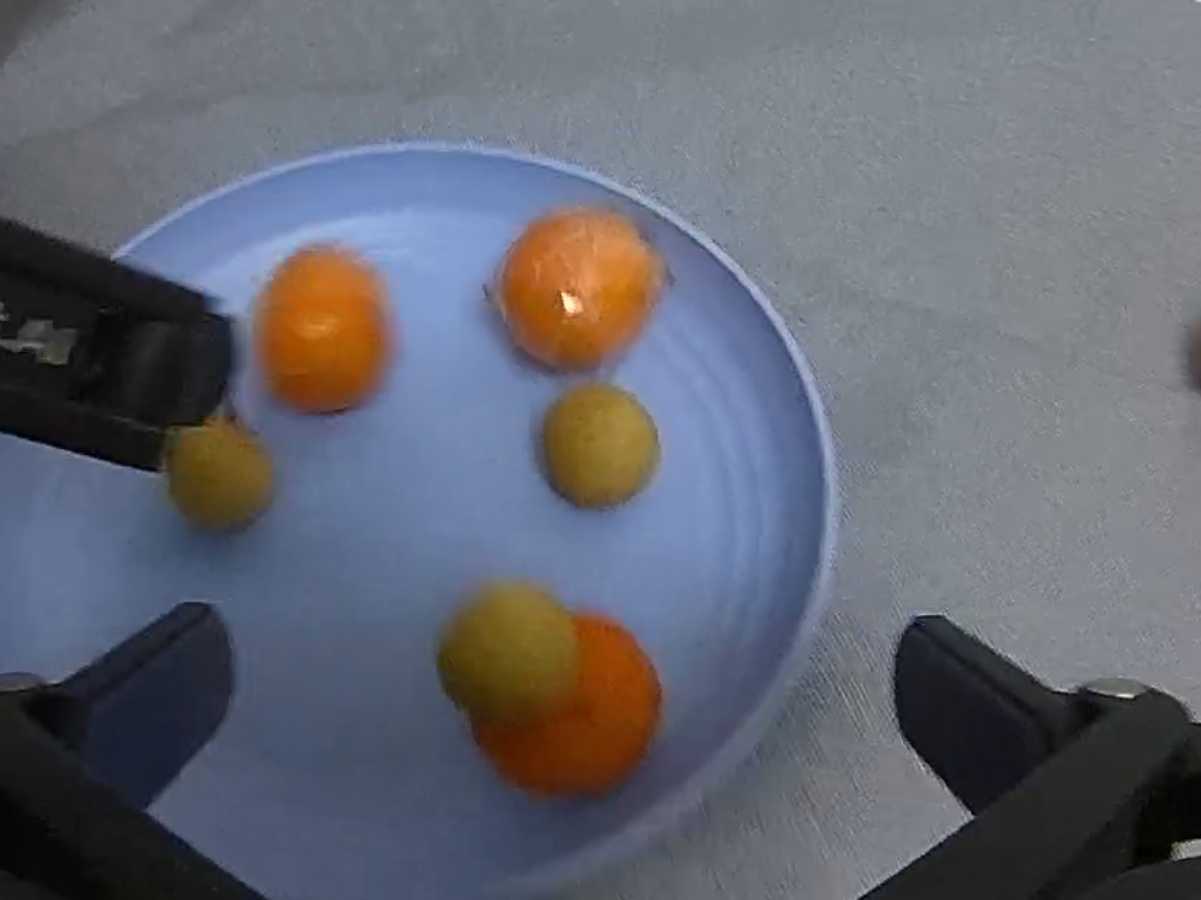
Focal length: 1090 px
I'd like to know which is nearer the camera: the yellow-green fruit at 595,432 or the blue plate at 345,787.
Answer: blue plate
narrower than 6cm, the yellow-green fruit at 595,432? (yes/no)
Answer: yes
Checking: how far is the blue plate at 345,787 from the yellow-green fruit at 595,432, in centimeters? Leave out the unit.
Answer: 9.5
